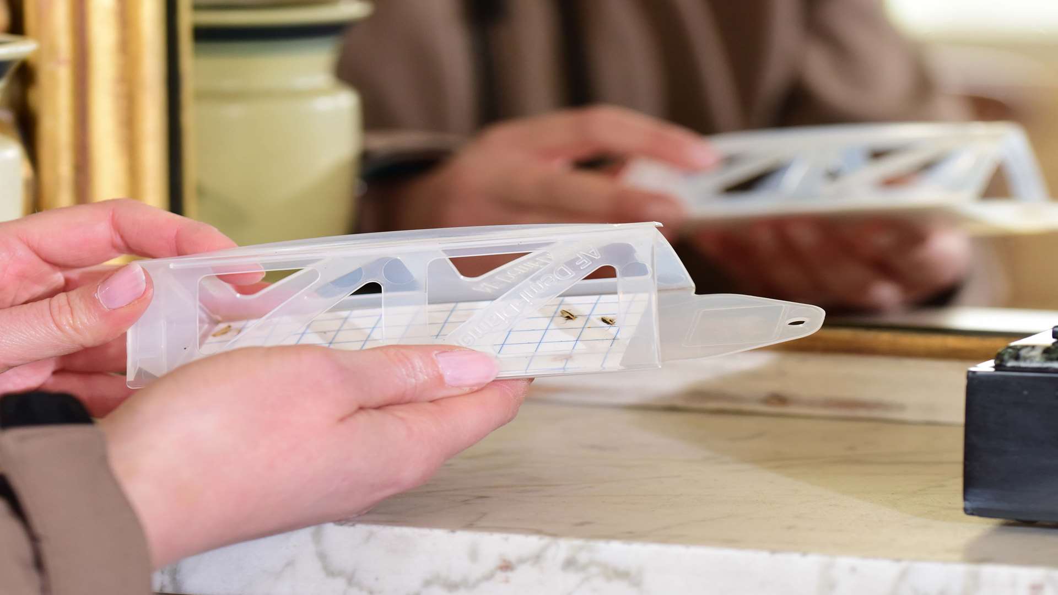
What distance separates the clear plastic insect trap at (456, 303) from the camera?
~0.579 metres
